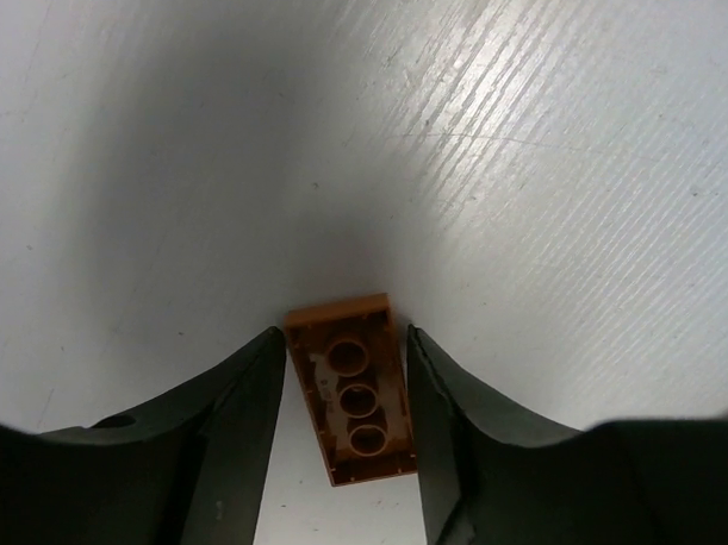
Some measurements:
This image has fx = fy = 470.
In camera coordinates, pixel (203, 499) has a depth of 7.6 cm.
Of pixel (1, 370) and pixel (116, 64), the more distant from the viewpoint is pixel (1, 370).
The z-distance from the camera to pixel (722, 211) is 13.8 cm.
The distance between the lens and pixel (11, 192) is 13.1 cm.
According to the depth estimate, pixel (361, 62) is 12.1 cm from the camera.
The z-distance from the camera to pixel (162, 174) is 13.0 cm.
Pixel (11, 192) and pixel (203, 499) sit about 11.0 cm from each other.
